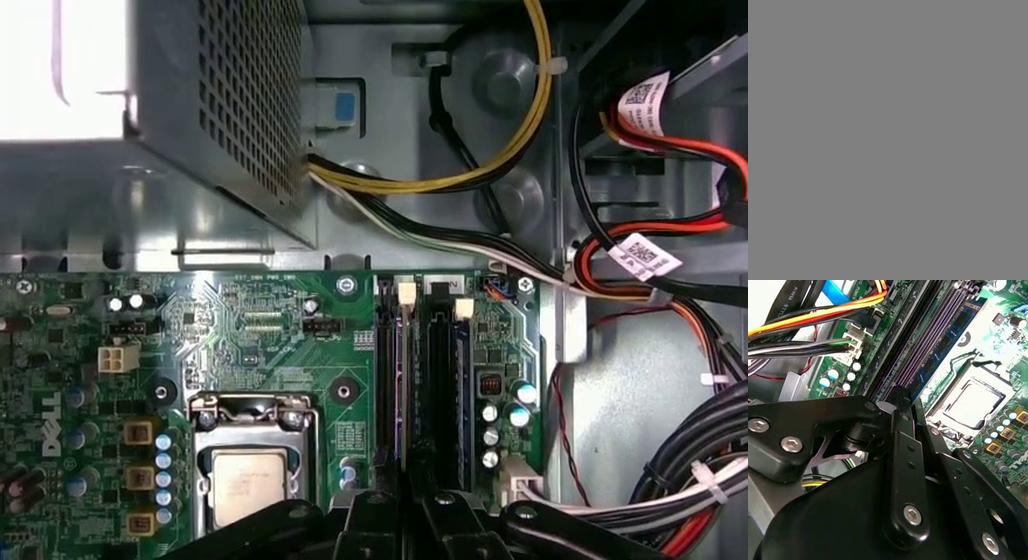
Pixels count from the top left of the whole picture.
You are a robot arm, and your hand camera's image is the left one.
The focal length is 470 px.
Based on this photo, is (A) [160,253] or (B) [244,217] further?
(A) [160,253]

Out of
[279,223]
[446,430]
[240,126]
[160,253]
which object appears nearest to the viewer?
[240,126]

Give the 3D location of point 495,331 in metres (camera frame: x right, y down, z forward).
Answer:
(0.050, 0.019, 0.188)

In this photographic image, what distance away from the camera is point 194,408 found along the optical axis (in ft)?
0.608

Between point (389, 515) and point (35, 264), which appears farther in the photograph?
point (35, 264)

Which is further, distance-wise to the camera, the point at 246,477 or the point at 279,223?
the point at 246,477

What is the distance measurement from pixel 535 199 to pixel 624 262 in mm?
75

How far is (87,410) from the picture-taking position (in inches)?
7.46

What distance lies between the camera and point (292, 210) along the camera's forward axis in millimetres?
145

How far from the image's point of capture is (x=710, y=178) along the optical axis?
0.636 feet

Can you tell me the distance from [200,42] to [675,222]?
0.133 meters

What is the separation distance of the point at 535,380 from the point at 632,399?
0.053 m

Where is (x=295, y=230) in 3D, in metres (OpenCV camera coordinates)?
(-0.025, -0.018, 0.149)

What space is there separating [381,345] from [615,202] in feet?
0.379

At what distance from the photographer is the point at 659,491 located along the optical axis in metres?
0.142

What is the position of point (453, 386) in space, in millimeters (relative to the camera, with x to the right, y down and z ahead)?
(31, 38, 174)

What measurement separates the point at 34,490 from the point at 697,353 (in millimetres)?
291

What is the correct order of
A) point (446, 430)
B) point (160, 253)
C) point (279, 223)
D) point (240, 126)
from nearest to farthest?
point (240, 126) < point (279, 223) < point (446, 430) < point (160, 253)

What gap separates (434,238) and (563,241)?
0.057 m

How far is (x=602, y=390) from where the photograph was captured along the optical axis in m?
0.204

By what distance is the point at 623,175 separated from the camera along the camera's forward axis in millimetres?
193

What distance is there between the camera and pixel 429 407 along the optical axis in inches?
6.76

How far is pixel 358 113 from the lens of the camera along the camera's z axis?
0.657 ft
